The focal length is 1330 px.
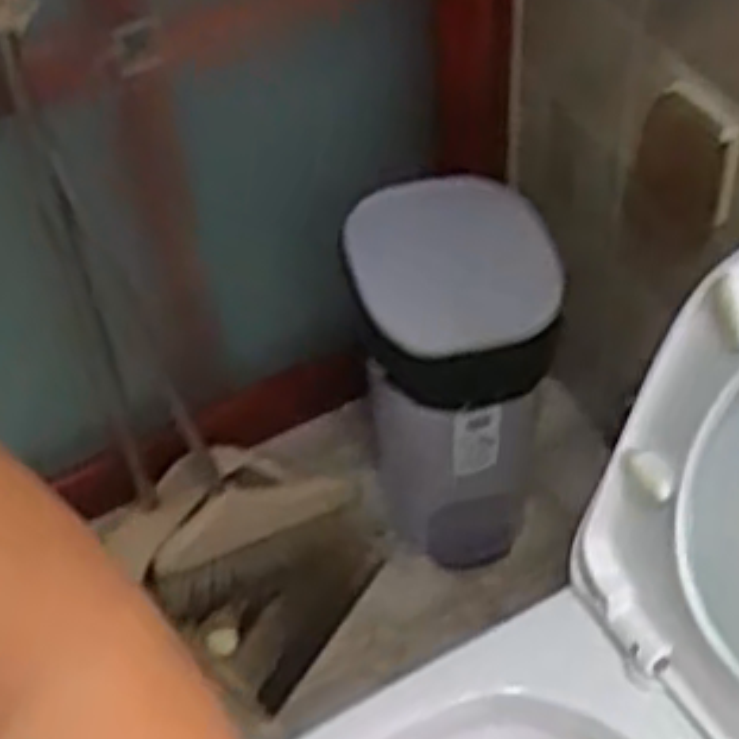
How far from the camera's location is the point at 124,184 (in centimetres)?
137.1

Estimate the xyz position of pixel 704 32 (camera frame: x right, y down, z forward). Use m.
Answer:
(0.302, -0.301, 1.209)

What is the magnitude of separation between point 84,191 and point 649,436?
65.4cm

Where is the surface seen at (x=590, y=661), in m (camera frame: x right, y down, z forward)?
(0.181, 0.239, 1.057)

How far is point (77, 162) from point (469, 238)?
1.327ft

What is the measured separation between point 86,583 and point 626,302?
49.59 inches

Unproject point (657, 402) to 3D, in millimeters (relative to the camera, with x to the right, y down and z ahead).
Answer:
(213, 25, 968)

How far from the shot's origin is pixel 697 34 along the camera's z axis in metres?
1.221

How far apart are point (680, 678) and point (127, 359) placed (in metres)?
0.690

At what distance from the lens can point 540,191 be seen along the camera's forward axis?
5.221 ft

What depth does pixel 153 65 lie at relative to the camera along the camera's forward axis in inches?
52.54

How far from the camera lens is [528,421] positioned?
1.628 meters

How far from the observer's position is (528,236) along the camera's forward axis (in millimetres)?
1453

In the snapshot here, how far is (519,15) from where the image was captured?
4.637 feet

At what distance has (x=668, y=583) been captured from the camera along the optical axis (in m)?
1.017

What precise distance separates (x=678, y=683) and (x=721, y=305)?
32.1 centimetres

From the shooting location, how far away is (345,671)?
1.582 metres
